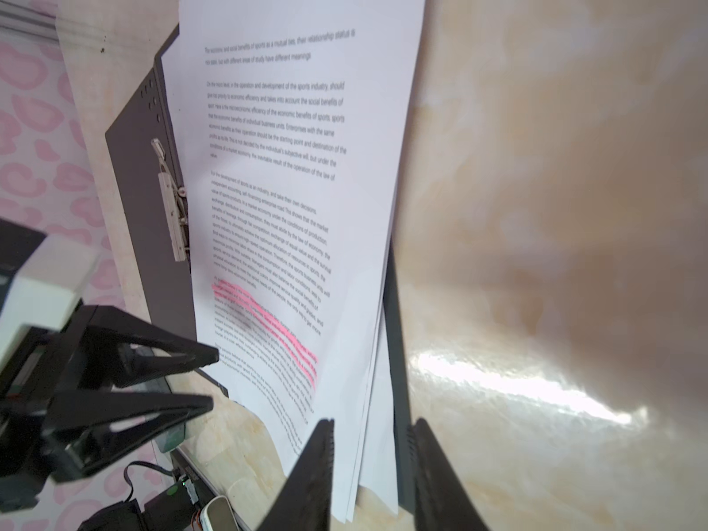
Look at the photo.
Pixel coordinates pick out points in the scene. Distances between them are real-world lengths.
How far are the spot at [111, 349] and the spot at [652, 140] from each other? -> roughly 11.5 inches
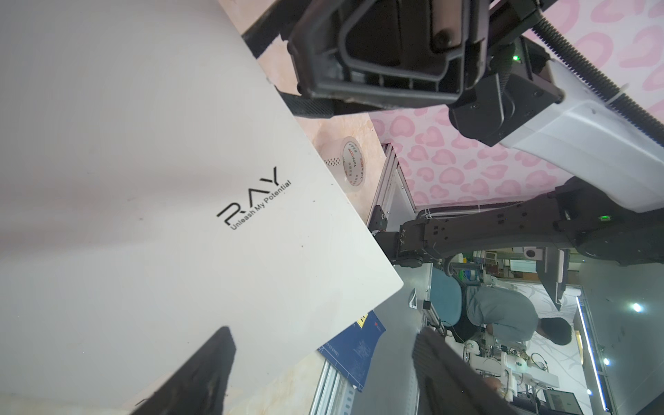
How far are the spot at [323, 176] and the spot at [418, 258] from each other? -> roughly 15.4 inches
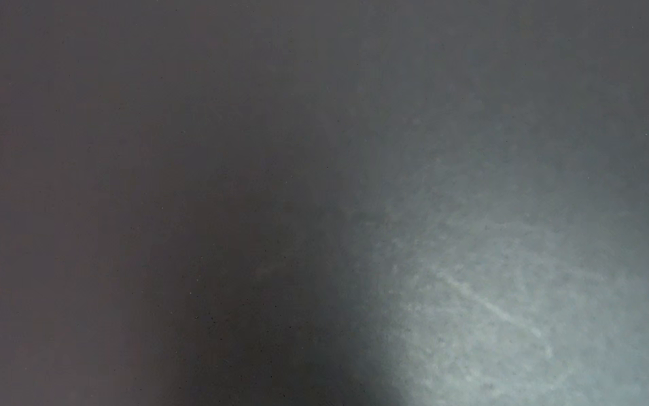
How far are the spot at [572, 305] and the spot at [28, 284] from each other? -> roughly 3.8 inches
